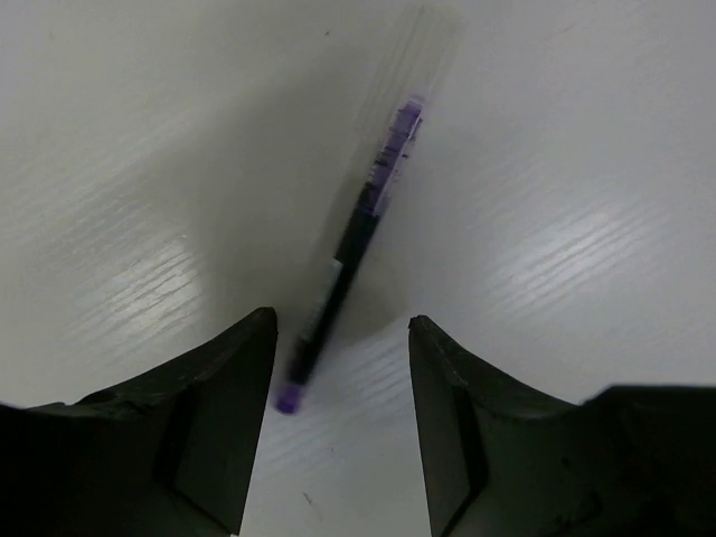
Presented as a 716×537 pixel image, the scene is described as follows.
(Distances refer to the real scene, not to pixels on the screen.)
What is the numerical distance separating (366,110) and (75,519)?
12.7 cm

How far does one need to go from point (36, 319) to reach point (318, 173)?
0.102 metres

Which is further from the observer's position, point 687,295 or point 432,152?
point 687,295

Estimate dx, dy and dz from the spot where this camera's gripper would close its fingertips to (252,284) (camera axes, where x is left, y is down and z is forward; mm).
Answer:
(30, -13, 0)

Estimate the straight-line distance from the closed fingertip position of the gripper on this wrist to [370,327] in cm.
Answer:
1.6

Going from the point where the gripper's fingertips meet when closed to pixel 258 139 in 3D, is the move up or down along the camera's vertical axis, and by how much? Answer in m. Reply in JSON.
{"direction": "up", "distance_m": 0.059}

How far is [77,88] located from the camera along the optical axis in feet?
0.415

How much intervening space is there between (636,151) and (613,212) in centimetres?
2.3

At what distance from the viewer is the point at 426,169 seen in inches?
5.92

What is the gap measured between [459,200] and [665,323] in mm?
110

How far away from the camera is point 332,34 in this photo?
13.5cm

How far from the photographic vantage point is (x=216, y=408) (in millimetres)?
92

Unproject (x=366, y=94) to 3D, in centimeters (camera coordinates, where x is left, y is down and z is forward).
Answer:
(-0.3, -5.7, 14.1)

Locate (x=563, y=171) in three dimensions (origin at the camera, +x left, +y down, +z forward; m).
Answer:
(-0.075, -0.037, 0.159)

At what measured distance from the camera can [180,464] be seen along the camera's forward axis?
74mm

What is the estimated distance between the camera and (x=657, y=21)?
5.97 inches

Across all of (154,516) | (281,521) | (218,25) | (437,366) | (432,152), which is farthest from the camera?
(281,521)

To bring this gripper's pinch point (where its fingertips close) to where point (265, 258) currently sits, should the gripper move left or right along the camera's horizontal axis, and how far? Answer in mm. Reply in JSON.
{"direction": "left", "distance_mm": 25}

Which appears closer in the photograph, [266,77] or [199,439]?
[199,439]

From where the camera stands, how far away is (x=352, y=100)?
5.54 inches

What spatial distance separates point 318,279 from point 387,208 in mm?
34

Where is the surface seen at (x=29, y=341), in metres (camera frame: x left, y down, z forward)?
(0.107, 0.023, 0.142)

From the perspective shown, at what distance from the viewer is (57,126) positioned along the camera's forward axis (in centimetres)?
12.8

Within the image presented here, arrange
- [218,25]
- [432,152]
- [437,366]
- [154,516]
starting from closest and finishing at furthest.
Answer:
[154,516]
[437,366]
[218,25]
[432,152]

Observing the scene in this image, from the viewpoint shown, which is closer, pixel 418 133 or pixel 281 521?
pixel 418 133

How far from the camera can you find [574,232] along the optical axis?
16.6 cm

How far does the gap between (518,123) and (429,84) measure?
35 mm
